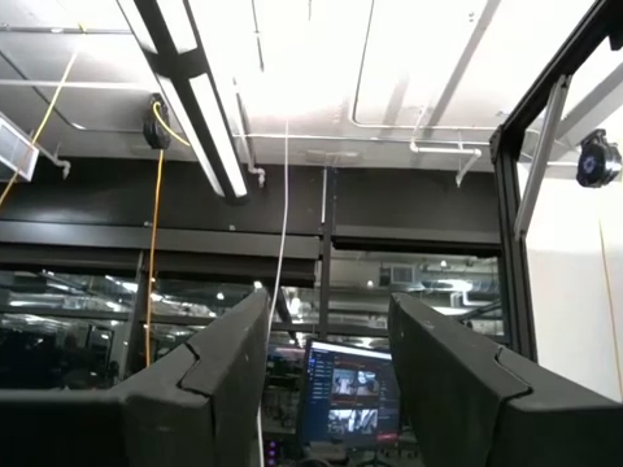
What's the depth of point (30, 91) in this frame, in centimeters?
I'd estimate 276.7 cm.
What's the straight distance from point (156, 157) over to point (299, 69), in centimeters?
~167.7 cm
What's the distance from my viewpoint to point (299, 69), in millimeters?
Point (299, 69) sits about 2497 mm away.
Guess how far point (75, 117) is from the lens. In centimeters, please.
I'd estimate 309.6 cm.
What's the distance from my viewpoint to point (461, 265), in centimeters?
Maybe 365.6 cm.
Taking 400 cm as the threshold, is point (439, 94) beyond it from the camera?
Nope
